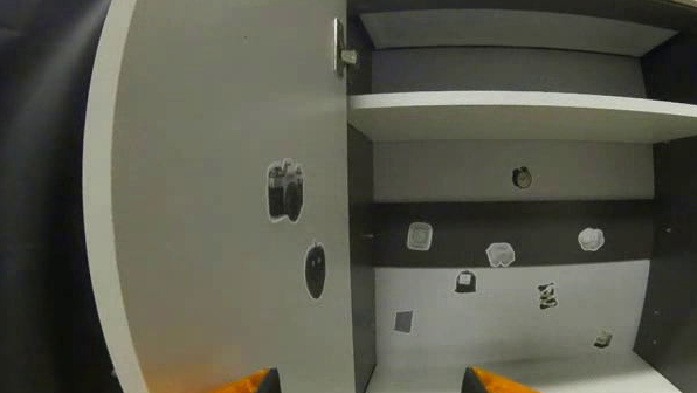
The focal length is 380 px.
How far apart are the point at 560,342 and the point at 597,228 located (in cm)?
23.5

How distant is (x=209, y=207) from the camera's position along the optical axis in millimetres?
142

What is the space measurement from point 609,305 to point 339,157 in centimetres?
55.1

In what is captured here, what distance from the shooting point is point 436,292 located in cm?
59.3

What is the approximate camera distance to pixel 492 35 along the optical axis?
0.51 meters

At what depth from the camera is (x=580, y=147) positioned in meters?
0.52

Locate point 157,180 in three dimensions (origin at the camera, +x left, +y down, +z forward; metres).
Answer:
(0.063, -0.006, 0.112)

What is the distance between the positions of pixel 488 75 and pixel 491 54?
1.79 inches

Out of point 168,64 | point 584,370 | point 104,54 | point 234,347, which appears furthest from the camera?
point 584,370

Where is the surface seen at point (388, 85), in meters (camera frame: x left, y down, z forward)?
(-0.067, -0.216, 0.615)

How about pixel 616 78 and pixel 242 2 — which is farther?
pixel 616 78

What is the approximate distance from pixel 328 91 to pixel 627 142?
507 millimetres

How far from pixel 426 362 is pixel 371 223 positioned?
1.004 feet

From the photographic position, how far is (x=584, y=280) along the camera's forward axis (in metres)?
0.52

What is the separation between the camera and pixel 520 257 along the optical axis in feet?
1.81

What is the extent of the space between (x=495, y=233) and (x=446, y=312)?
175mm

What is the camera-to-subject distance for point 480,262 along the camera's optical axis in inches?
22.53

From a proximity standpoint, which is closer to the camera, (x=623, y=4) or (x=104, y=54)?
(x=104, y=54)

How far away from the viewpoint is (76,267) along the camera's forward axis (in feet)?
1.83

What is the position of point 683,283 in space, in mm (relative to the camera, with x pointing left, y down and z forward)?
(-492, 142, 372)

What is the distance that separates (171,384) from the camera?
0.10 metres

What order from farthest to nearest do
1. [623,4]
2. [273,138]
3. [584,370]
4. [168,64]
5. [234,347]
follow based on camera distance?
[584,370], [623,4], [273,138], [234,347], [168,64]

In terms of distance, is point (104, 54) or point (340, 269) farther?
point (340, 269)
